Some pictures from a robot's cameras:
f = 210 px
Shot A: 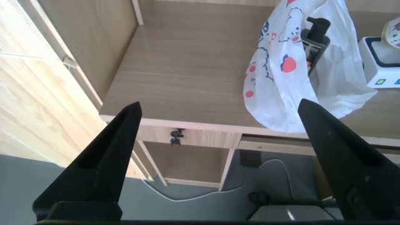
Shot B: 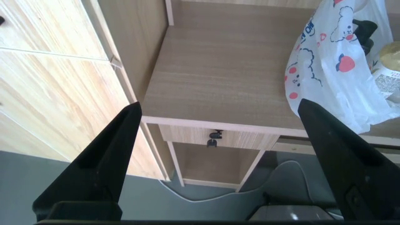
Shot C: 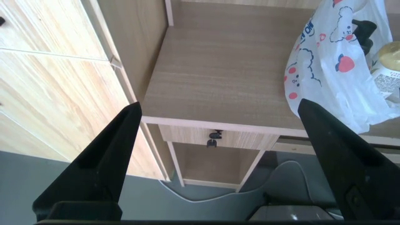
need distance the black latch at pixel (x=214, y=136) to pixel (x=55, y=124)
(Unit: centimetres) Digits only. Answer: 51.3
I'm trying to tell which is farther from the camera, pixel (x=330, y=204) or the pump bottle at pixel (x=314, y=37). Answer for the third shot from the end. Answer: pixel (x=330, y=204)
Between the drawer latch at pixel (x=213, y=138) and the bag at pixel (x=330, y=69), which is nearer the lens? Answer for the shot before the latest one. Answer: bag
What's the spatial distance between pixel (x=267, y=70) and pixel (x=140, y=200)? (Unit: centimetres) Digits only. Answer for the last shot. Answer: 86.8
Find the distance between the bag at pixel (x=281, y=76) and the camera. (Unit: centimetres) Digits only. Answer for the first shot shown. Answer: 35.9
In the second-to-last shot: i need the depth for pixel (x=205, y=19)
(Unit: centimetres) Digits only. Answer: 65.2
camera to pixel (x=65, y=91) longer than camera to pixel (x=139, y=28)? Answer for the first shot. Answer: no
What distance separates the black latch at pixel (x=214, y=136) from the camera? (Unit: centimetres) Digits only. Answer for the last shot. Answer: 47.9
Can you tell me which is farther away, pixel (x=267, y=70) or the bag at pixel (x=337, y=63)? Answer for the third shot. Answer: pixel (x=267, y=70)
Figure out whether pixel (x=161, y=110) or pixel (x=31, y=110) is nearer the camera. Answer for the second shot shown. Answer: pixel (x=161, y=110)
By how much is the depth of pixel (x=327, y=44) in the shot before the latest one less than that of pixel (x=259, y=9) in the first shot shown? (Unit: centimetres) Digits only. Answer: 31.8
